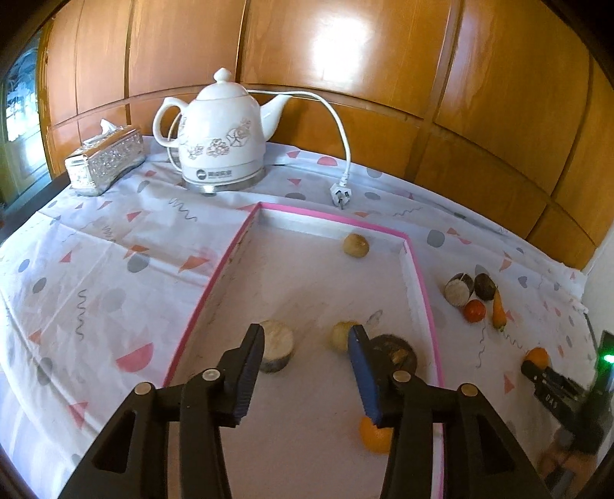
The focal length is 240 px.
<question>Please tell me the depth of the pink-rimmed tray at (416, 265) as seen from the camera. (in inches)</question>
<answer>Depth: 9.3in.</answer>
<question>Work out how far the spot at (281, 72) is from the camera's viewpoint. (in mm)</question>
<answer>Roughly 337mm.</answer>
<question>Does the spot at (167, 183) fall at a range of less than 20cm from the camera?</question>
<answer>Nope</answer>
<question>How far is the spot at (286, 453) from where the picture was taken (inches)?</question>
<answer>The depth is 4.7in.</answer>
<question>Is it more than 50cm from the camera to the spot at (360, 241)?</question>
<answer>Nope</answer>
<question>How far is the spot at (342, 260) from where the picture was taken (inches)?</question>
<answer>10.2in, roughly.</answer>
